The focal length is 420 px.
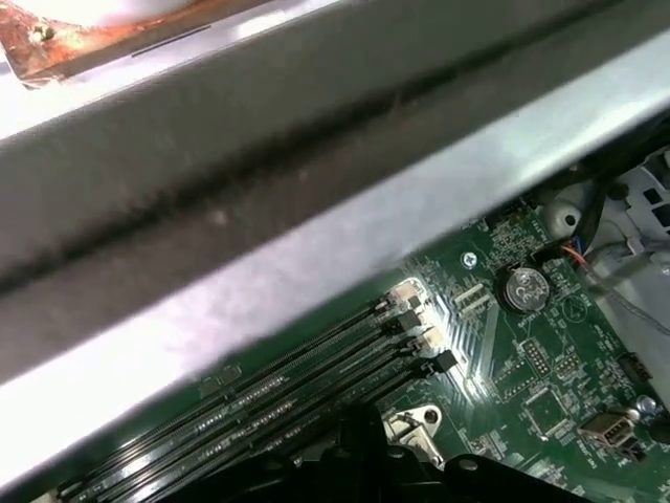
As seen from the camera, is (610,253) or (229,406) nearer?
(229,406)

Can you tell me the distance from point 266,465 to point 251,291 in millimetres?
78

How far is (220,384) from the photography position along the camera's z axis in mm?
163

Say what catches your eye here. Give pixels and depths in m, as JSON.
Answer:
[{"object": "metal case wall", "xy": [315, 210], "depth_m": 0.028}, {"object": "coin battery", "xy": [520, 288], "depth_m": 0.182}]

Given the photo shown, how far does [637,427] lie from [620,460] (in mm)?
17

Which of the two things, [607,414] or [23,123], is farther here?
[23,123]

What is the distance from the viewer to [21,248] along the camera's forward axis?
24mm

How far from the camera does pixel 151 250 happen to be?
0.026 m

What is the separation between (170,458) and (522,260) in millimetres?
171

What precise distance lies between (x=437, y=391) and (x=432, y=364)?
1.9 cm

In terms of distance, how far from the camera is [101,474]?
15.0 cm

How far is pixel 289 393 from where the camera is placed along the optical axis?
0.165 m

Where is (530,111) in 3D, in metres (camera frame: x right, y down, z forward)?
(0.015, -0.011, 0.032)

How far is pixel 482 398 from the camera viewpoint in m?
0.175

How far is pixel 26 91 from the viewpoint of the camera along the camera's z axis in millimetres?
202

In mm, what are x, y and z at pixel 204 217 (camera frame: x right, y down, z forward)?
(-8, -3, 27)

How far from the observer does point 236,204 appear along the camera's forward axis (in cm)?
2.7

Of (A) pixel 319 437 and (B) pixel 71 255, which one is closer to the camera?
(B) pixel 71 255
